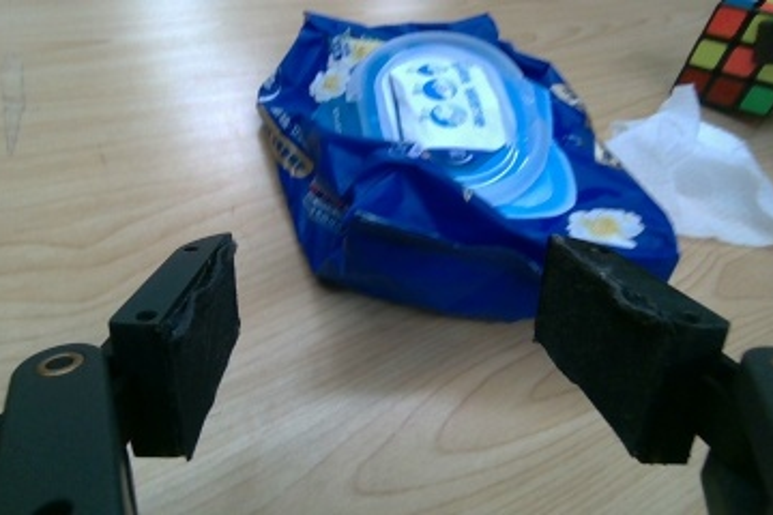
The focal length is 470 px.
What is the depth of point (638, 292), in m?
0.08
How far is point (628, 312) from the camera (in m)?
0.07
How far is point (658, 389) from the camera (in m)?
0.07
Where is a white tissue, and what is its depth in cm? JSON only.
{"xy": [703, 179], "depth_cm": 23.9}
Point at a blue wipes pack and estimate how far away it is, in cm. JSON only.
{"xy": [456, 162], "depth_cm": 17.9}
